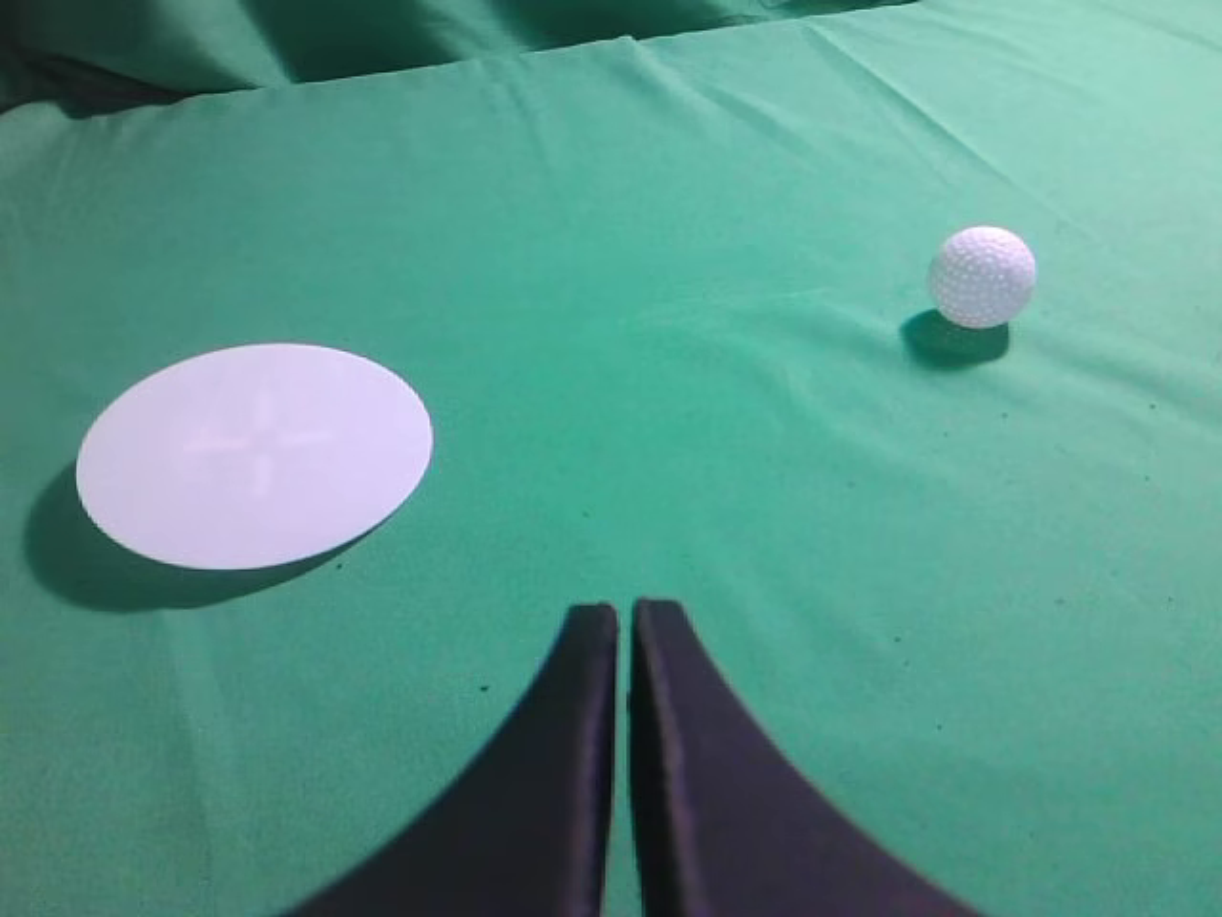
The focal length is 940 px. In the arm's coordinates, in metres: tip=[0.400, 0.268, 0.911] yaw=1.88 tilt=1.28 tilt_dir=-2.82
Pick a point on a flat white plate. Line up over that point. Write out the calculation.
Flat white plate: at (254, 453)
Where the gripper would land: below the picture
Gap right in the picture ≈ -0.136 m
Gap up in the picture ≈ 0.183 m
Picture right, in the arm's axes = (cos(yaw), sin(yaw)) = (cos(1.88), sin(1.88)) = (-0.304, 0.953)
Picture up, in the arm's axes = (-sin(yaw), cos(yaw)) = (-0.953, -0.304)
Move = gap right × picture right + gap up × picture up = -0.136 × (-0.304, 0.953) + 0.183 × (-0.953, -0.304) = (-0.133, -0.185) m
Target = tip + move = (0.400, 0.268) + (-0.133, -0.185) = (0.267, 0.083) m
Distance to move = √((-0.133)² + (-0.185)²) = 0.228 m
Lined up before moving (within 0.02 m)? 0.228 ≥ 0.02, so no
